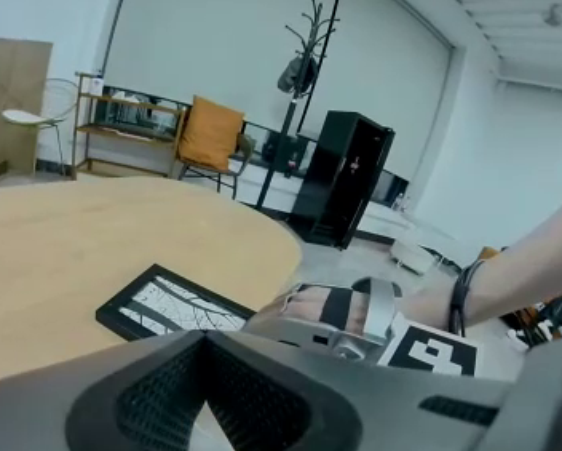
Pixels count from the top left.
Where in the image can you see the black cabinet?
column 344, row 175
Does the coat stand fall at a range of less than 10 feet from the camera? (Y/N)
Y
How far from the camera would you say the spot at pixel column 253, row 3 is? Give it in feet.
5.0 feet
